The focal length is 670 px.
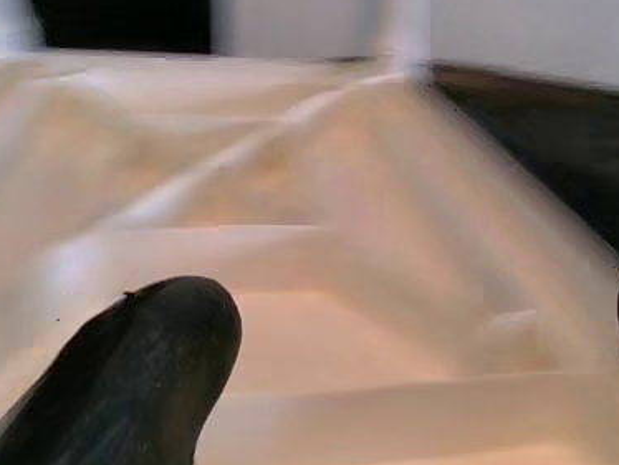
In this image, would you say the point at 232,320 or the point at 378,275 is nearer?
the point at 232,320

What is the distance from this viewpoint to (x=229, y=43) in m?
0.82

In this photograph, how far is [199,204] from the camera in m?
0.35

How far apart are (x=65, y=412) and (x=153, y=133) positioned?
35.8 cm

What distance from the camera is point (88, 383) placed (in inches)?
2.72

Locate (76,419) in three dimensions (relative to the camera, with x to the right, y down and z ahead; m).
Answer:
(-0.022, 0.018, 0.065)

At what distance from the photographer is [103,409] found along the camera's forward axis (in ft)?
0.22

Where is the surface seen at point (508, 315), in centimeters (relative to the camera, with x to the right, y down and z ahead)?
(8.9, 3.7, 29.0)

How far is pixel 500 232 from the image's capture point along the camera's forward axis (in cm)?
34.0

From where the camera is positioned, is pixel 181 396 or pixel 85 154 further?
pixel 85 154

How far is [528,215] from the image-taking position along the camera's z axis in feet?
1.12

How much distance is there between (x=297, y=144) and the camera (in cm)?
42.4

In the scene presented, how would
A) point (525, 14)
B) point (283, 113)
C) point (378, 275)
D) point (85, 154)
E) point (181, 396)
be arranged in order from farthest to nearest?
1. point (525, 14)
2. point (283, 113)
3. point (85, 154)
4. point (378, 275)
5. point (181, 396)

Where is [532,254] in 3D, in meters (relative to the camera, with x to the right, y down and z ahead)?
(0.109, 0.010, 0.316)

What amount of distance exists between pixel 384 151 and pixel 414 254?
14.8 cm

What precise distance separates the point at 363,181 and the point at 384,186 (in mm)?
17

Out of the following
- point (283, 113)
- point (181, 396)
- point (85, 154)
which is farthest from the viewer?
point (283, 113)

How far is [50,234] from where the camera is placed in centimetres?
32.1

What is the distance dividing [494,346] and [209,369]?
206mm

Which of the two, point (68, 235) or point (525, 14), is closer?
point (68, 235)

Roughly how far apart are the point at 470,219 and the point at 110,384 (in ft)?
1.01

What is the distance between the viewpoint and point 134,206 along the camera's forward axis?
1.125 ft

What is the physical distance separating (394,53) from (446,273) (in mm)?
347
